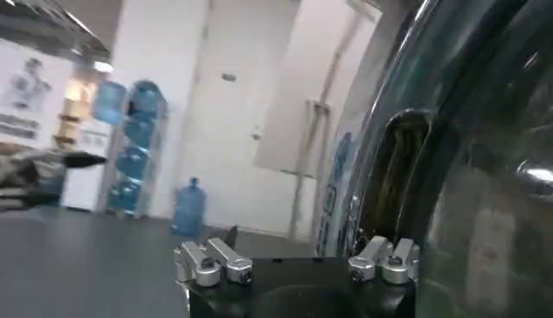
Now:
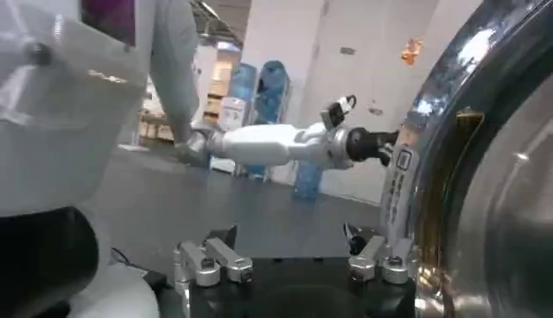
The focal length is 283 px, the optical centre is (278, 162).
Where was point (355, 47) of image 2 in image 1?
[236, 73]
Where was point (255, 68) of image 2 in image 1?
[123, 88]
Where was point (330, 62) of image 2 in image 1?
[211, 87]
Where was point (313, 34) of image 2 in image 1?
[192, 58]
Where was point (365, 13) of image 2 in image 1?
[245, 42]
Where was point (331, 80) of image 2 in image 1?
[212, 106]
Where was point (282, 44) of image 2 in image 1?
[158, 64]
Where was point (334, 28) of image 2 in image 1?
[214, 54]
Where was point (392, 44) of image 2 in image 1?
[271, 74]
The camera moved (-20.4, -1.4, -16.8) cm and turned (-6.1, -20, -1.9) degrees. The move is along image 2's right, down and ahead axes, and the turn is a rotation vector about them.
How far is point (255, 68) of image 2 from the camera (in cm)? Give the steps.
Match in image 1: (123, 88)
Lens distortion: small
With the camera's turn undone = (123, 88) rotated by (6.1, 20, 1.9) degrees = (235, 62)
Disparity in x = 235 - 255 = -20 px
Pixels from centre = 235 - 278 = -43 px
Depth = (focal length * move right - pixels from centre * move ahead) / disparity = (283 * (-20.4) - (-43) * (-16.8)) / (-20) = (-5773.2 - 722.4) / (-20) = -6495.6 / (-20) = 324.8 cm
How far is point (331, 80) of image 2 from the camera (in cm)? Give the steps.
Match in image 1: (212, 106)
Lens distortion: small
With the camera's turn undone = (212, 106) rotated by (6.1, 20, 1.9) degrees = (314, 74)
Disparity in x = 314 - 331 = -17 px
Pixels from centre = 314 - 278 = 36 px
Depth = (focal length * move right - pixels from centre * move ahead) / disparity = (283 * (-20.4) - 36 * (-16.8)) / (-17) = (-5773.2 - (-604.8)) / (-17) = -5168.4 / (-17) = 304.0 cm
